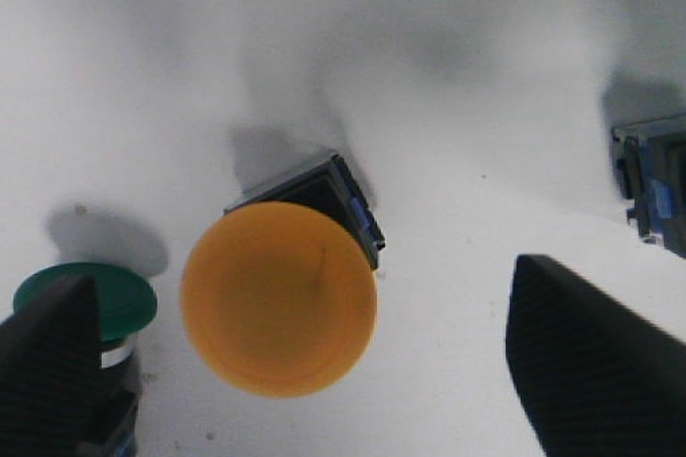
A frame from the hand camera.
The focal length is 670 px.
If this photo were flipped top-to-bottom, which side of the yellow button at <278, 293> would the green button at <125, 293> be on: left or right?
Left
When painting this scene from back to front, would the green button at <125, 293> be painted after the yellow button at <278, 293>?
No
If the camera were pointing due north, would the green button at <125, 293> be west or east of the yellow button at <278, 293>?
West
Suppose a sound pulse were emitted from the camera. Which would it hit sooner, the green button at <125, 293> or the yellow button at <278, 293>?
The yellow button
